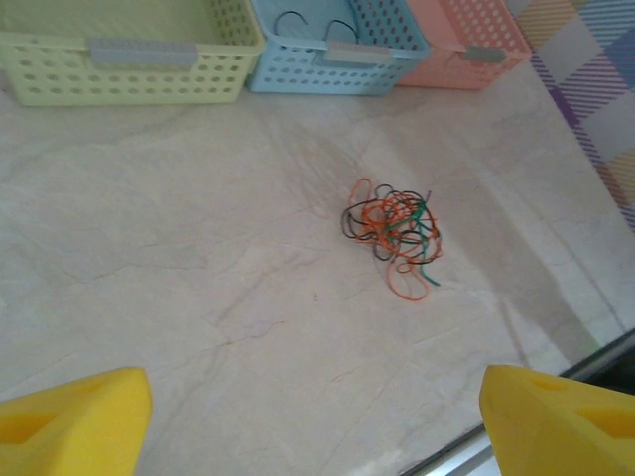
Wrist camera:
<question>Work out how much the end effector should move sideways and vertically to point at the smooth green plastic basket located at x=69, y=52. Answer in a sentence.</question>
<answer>Aiming the tool tip at the smooth green plastic basket located at x=69, y=52 without moving forward requires 17.5 cm to the left and 7.2 cm up.</answer>
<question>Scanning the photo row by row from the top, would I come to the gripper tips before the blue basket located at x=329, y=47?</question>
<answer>No.</answer>
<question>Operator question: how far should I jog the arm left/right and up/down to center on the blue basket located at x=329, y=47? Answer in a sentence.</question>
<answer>For a straight-on approach to the blue basket located at x=329, y=47, shift the end effector 1.8 cm to the right and 7.5 cm up.</answer>
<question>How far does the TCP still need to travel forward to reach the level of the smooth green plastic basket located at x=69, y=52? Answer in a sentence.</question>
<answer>Only counting the approach direction, the smooth green plastic basket located at x=69, y=52 is forward of the fingertip plane by 24.3 cm.</answer>
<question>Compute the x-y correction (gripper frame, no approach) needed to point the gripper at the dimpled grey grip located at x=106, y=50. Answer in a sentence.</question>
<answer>The sideways and vertical offset from the gripper's axis to the dimpled grey grip located at x=106, y=50 is 15.0 cm to the left and 7.3 cm up.</answer>
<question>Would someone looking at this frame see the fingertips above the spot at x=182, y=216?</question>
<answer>No.</answer>
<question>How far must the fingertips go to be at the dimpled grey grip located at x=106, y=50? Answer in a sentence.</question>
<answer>The straight-line distance between the gripper tips and the dimpled grey grip located at x=106, y=50 is 29.7 cm.</answer>
